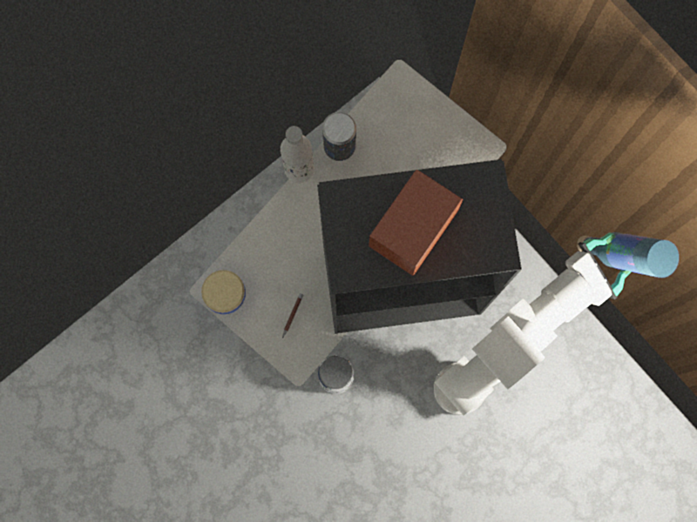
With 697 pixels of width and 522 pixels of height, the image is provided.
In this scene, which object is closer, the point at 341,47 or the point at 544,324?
the point at 544,324

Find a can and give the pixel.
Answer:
(223,291)

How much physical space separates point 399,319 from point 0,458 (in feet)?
2.693

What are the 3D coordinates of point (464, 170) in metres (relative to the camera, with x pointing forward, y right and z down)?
(1.646, 0.181, -0.140)

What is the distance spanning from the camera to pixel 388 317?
209.9 cm

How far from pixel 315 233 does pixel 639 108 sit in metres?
0.671

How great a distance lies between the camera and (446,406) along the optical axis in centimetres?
203.9

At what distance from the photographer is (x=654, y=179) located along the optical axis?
7.104 ft

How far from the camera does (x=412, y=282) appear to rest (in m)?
1.612

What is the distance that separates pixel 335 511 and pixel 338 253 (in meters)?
0.645

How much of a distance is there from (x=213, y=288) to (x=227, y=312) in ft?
0.181

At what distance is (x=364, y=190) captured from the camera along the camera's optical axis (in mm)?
1639

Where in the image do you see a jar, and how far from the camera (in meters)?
(335, 374), 1.979 meters

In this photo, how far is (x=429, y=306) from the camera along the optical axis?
2103 mm

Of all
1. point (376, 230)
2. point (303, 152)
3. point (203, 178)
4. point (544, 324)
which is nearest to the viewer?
point (376, 230)

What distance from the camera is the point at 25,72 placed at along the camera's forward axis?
3.070 meters

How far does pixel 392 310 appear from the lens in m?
2.102

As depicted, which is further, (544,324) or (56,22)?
(56,22)

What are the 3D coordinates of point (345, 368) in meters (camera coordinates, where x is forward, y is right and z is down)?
(1.981, -0.006, 0.201)
